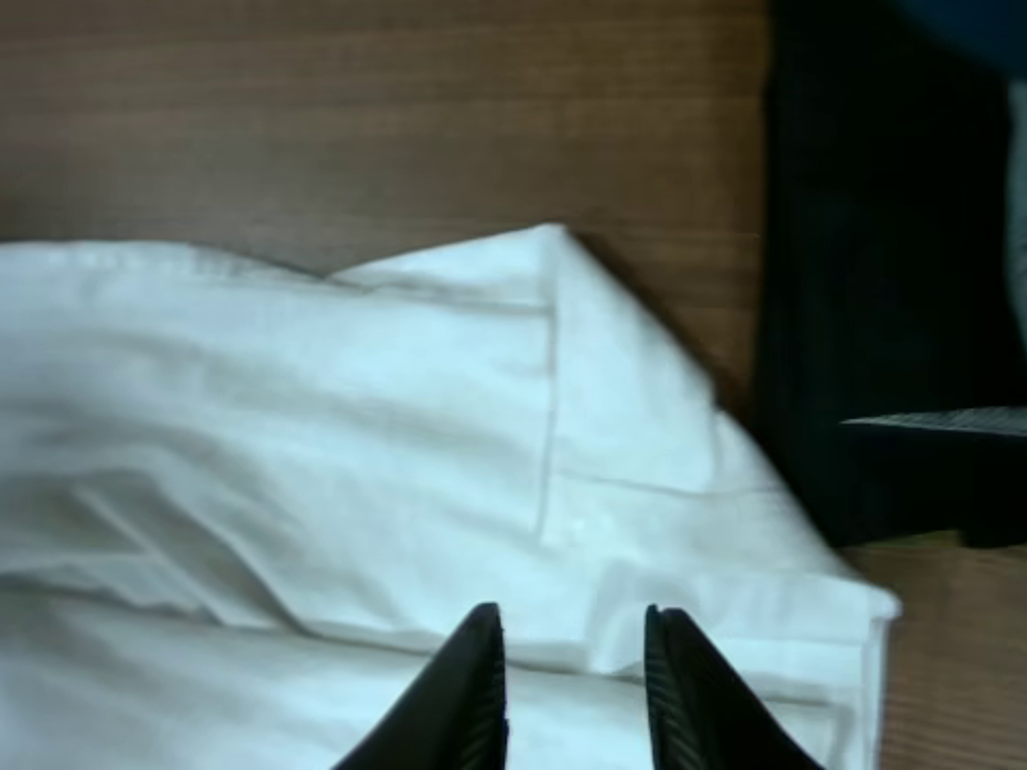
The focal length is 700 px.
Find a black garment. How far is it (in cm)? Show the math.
Pixel: (888, 334)
Endpoints: (765, 288), (1003, 259)
Size in pixels = sqrt((1003 - 765)^2 + (288 - 259)^2) = 240 px
Actual size: about 6.2 cm
Distance = focal length * actual size / size in pixels = 700 * 6.2 / 240 = 18.1 cm
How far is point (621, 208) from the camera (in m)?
0.234
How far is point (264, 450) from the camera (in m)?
0.263
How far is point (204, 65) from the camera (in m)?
0.272
